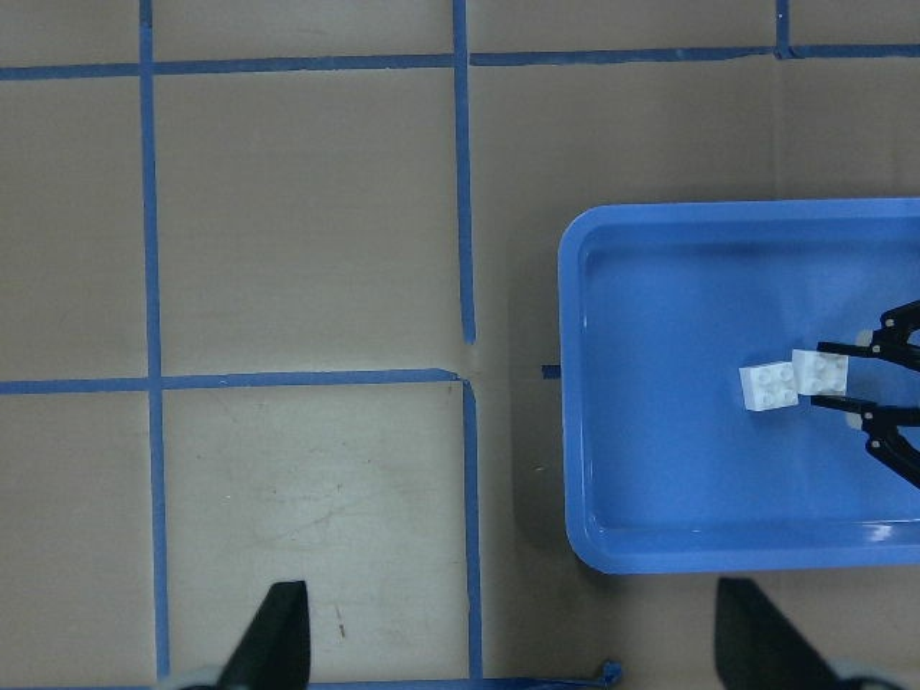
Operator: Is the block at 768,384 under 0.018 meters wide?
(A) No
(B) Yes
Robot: (A)
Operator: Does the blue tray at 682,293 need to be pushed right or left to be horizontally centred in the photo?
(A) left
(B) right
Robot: (A)
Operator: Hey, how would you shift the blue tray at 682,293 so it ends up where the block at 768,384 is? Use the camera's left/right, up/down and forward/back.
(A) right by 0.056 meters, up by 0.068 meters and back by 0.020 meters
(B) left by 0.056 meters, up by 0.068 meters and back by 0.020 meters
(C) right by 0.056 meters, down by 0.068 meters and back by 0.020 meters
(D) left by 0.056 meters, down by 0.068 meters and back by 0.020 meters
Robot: (C)
